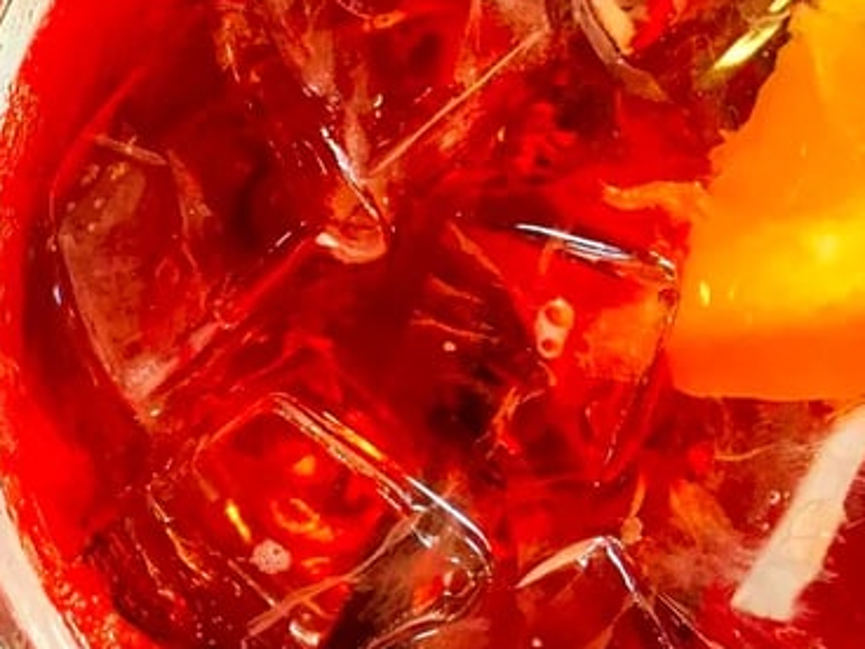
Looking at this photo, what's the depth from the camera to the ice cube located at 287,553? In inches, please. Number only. 8.6
